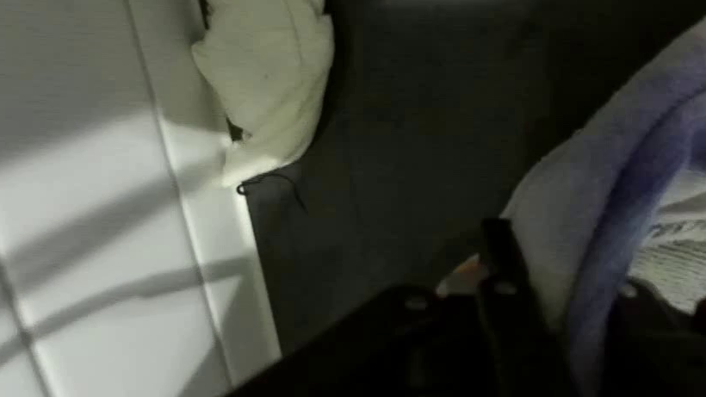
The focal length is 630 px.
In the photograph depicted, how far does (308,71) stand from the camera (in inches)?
9.67

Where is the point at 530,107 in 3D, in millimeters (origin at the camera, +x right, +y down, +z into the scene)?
(62, -32, 214)

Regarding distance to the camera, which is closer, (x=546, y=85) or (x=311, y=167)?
(x=546, y=85)

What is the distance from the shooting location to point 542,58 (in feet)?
0.676

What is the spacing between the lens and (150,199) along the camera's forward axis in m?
0.269

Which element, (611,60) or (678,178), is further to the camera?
(611,60)

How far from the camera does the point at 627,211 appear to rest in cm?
12.1

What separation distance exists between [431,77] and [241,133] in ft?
0.302

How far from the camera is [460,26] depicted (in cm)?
21.3

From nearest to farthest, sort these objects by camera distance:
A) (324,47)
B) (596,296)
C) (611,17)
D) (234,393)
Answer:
(234,393), (596,296), (611,17), (324,47)

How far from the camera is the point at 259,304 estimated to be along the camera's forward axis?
0.305 metres

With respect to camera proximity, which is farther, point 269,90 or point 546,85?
point 269,90

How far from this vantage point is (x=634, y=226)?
0.121 m

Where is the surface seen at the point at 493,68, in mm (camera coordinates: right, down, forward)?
(49, -45, 215)

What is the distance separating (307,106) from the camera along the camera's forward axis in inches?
9.91

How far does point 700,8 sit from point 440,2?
82 mm

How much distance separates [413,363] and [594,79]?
130 mm

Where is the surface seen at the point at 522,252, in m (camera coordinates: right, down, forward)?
(0.039, 0.013, 0.142)

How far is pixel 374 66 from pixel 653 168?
12.9 centimetres

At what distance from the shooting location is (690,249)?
0.470ft

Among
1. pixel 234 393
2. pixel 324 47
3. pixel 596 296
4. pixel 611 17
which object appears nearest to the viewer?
pixel 234 393

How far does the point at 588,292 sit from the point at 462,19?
122 millimetres
